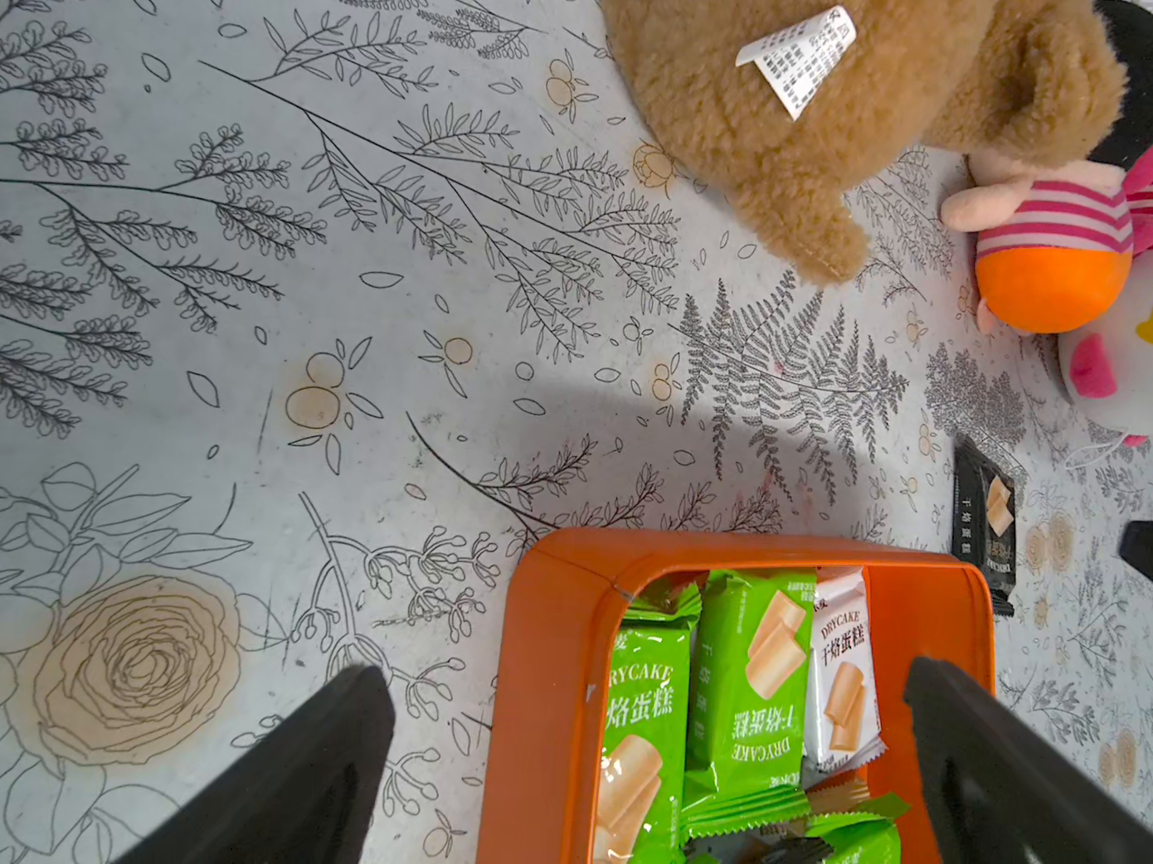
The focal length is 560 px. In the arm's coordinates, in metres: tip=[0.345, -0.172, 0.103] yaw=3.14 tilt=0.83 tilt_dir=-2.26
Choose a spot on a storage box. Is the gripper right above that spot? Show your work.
Storage box: at (524, 820)
Where the gripper would land: (463, 583)
Offset right in the picture ≈ 0.008 m
Offset up in the picture ≈ -0.051 m
Picture right, in the arm's axes = (cos(yaw), sin(yaw)) = (cos(3.14), sin(3.14)) = (-1.000, 0.002)
Picture up, in the arm's axes = (-sin(yaw), cos(yaw)) = (-0.002, -1.000)
Move = offset right × picture right + offset up × picture up = 0.008 × (-1.000, 0.002) + (-0.051) × (-0.002, -1.000) = (-0.008, 0.051) m
Goal = tip + move = (0.345, -0.172) + (-0.008, 0.051) = (0.337, -0.121) m
Distance to move = √((-0.008)² + 0.051²) = 0.052 m
Lined up (within 0.02 m)? 0.052 ≥ 0.02, so no
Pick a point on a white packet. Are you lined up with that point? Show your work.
White packet: at (845, 745)
Where the gripper would land: (463, 583)
Offset right in the picture ≈ 0.154 m
Offset up in the picture ≈ -0.075 m
Picture right, in the arm's axes = (cos(yaw), sin(yaw)) = (cos(3.14), sin(3.14)) = (-1.000, 0.002)
Picture up, in the arm's axes = (-sin(yaw), cos(yaw)) = (-0.002, -1.000)
Move = offset right × picture right + offset up × picture up = 0.154 × (-1.000, 0.002) + (-0.075) × (-0.002, -1.000) = (-0.154, 0.075) m
Goal = tip + move = (0.345, -0.172) + (-0.154, 0.075) = (0.191, -0.097) m
Distance to move = √((-0.154)² + 0.075²) = 0.171 m
Lined up (within 0.02 m)? 0.171 ≥ 0.02, so no
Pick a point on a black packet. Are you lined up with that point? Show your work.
Black packet: at (984, 547)
Where the gripper would land: (463, 583)
Offset right in the picture ≈ 0.281 m
Offset up in the picture ≈ -0.013 m (measured in the arm's xy plane; from this camera angle, the point appears above the landing spot)
Picture right, in the arm's axes = (cos(yaw), sin(yaw)) = (cos(3.14), sin(3.14)) = (-1.000, 0.002)
Picture up, in the arm's axes = (-sin(yaw), cos(yaw)) = (-0.002, -1.000)
Move = offset right × picture right + offset up × picture up = 0.281 × (-1.000, 0.002) + (-0.013) × (-0.002, -1.000) = (-0.281, 0.014) m
Goal = tip + move = (0.345, -0.172) + (-0.281, 0.014) = (0.064, -0.158) m
Distance to move = √((-0.281)² + 0.014²) = 0.281 m
Lined up (within 0.02 m)? 0.281 ≥ 0.02, so no
